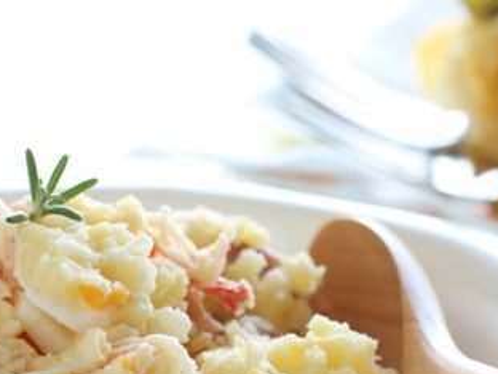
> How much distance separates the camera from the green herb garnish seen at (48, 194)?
78.7 cm
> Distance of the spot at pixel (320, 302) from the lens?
89.5 cm
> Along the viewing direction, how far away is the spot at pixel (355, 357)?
80.6 cm
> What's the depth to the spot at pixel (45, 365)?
77.6 cm
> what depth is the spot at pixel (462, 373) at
80.5 cm
